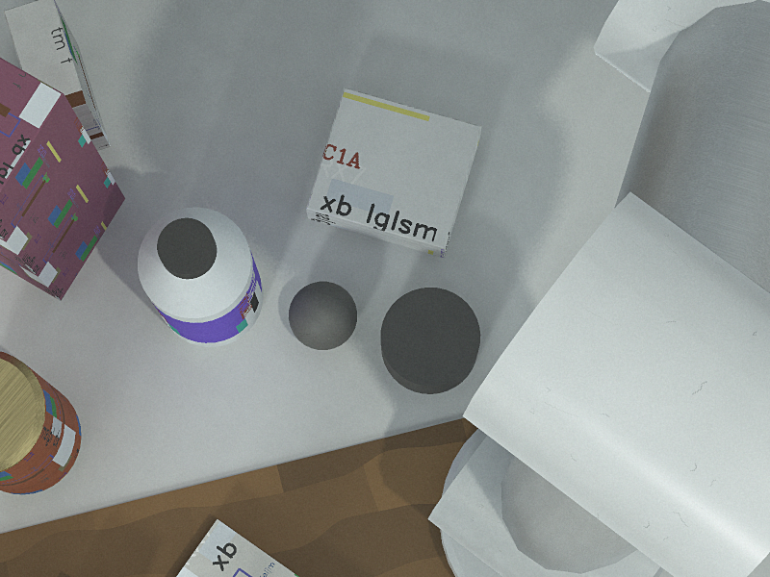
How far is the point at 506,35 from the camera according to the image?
114.8cm

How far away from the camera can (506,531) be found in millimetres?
960

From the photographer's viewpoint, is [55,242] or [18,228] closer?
[18,228]

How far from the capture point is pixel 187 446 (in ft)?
3.612

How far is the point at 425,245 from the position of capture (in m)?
1.103

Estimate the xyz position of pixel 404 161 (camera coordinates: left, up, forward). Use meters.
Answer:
(-0.011, 0.074, 1.105)

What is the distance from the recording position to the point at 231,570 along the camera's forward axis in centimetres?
106.7

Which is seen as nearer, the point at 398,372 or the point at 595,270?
the point at 595,270

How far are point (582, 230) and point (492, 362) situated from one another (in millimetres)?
96

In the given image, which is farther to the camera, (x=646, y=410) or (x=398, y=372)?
(x=398, y=372)

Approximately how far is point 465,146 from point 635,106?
0.112m

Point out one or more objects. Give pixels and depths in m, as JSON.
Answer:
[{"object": "cylinder", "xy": [429, 340], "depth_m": 1.078}]

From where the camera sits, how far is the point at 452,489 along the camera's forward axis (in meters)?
0.964

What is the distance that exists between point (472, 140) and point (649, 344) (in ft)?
1.644

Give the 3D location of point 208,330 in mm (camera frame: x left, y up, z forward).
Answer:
(98, -23, 1058)

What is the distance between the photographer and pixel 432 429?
1.099 m

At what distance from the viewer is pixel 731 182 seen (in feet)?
2.263

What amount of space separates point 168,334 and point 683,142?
476mm
